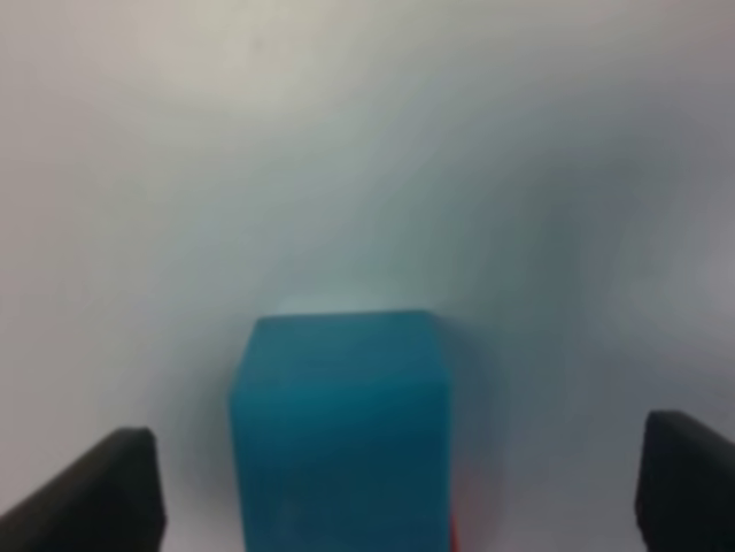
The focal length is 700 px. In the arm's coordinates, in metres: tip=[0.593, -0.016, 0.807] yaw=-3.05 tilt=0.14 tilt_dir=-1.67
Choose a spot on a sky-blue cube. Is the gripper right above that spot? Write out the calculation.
Sky-blue cube: pixel (339, 437)
Spot straight below the gripper: (384, 450)
Gap right in the picture ≈ -0.008 m
Gap up in the picture ≈ 0.003 m
Picture right, in the arm's axes = (cos(yaw), sin(yaw)) = (cos(-3.05), sin(-3.05)) = (-0.996, -0.091)
Picture up, in the arm's axes = (-sin(yaw), cos(yaw)) = (0.091, -0.996)
Move = gap right × picture right + gap up × picture up = -0.008 × (-0.996, -0.091) + 0.003 × (0.091, -0.996) = (0.008, -0.002) m
Goal = tip + move = (0.593, -0.016) + (0.008, -0.002) = (0.601, -0.018) m
Length of the move = √(0.008² + (-0.002)²) = 0.008 m
Lined up (within 0.02 m)? 0.008 < 0.02, so yes
